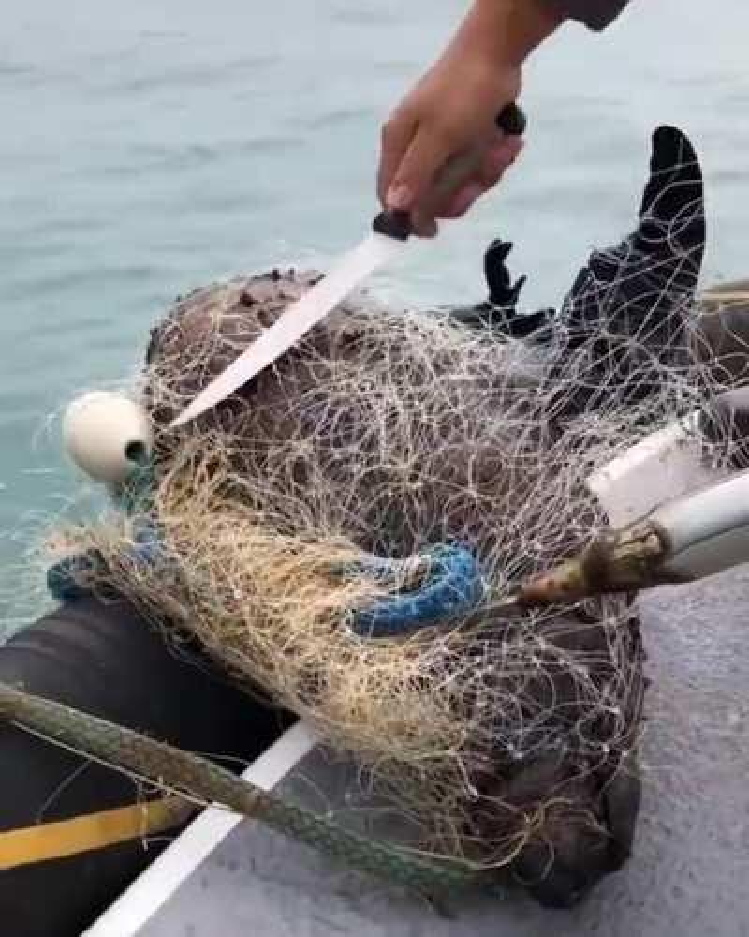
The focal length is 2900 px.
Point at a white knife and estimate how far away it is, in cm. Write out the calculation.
Pixel: (332, 287)
Endpoints: (175, 426), (523, 115)
Size in the image = √((523 - 175)² + (426 - 115)²) = 467 px
True size ≈ 34.5 cm
Distance from the camera = focal length × true size / size in the image = 2900 × 34.5 / 467 = 214.2 cm
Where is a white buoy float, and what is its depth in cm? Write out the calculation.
Pixel: (107, 435)
Endpoints: (77, 398), (132, 471)
Size in the image = √((132 - 77)² + (471 - 398)²) = 91 px
True size ≈ 6.8 cm
Distance from the camera = focal length × true size / size in the image = 2900 × 6.8 / 91 = 216.7 cm
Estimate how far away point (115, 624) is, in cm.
207.9
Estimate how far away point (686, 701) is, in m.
2.16
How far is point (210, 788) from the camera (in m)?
1.96
